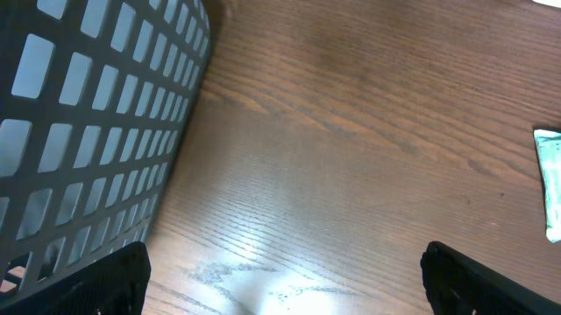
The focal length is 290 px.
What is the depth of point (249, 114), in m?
0.351
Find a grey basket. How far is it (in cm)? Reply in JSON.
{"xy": [103, 58], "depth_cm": 15.9}
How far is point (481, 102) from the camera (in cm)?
32.9
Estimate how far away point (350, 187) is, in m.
0.345
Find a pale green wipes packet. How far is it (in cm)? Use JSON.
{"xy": [546, 136], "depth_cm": 32.3}
